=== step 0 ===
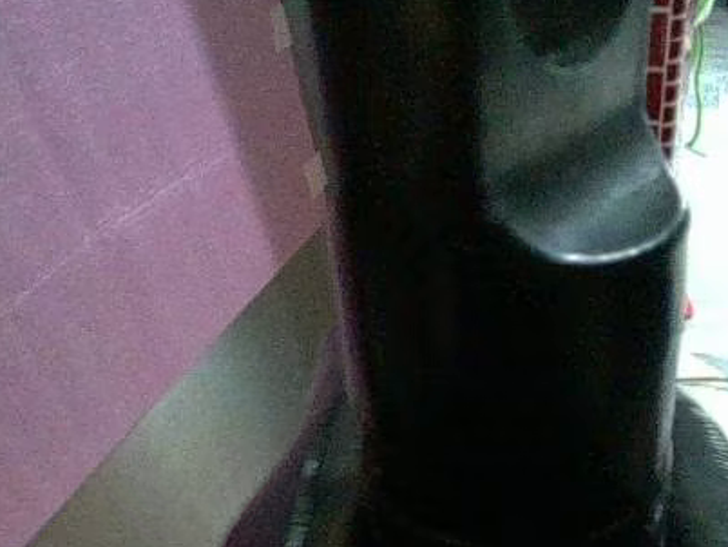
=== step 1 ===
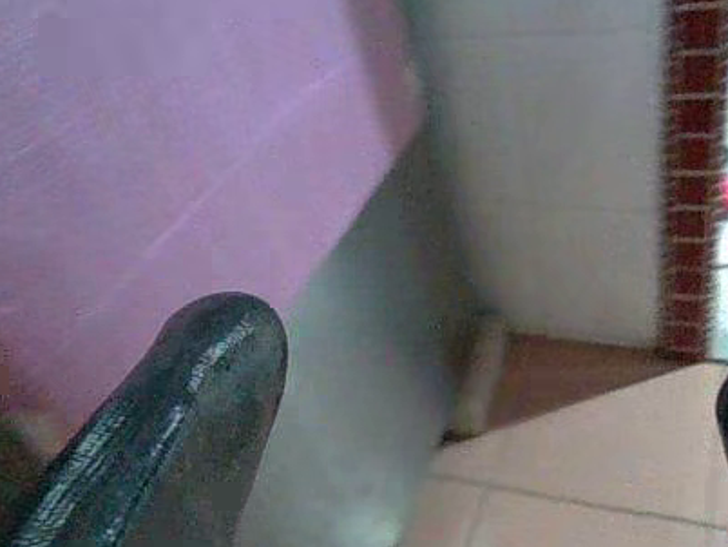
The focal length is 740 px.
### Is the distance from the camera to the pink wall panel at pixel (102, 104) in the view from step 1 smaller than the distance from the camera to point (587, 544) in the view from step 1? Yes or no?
Yes

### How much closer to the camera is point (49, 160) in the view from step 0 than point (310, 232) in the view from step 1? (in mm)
180 millimeters

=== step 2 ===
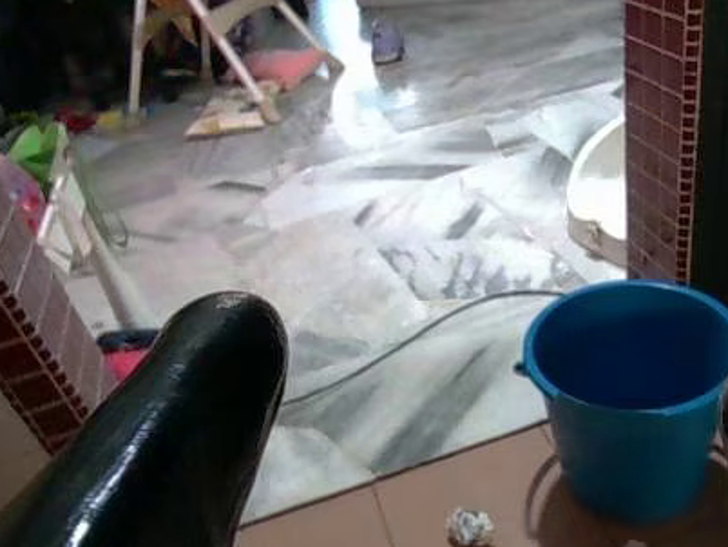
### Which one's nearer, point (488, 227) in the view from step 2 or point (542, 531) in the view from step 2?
Point (542, 531) in the view from step 2

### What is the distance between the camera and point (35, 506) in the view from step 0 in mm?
477 millimeters

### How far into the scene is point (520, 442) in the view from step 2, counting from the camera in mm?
1127 millimeters

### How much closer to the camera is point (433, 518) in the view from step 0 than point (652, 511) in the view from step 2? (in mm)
880 millimeters

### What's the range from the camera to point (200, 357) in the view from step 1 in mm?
82 millimeters

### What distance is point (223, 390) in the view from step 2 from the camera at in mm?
83 millimeters

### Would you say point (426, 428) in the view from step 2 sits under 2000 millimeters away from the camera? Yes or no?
Yes

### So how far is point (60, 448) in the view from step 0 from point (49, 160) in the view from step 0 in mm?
183 millimeters

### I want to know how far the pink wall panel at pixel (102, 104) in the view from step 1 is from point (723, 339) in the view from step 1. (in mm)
929 millimeters

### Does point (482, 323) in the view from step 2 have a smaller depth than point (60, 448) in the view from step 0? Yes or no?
No

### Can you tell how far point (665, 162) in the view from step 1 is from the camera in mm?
881 millimeters

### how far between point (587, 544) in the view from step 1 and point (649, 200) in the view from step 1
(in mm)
448 millimeters

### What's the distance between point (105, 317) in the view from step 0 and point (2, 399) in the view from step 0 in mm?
88 millimeters

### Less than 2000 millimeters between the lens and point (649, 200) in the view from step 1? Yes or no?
Yes

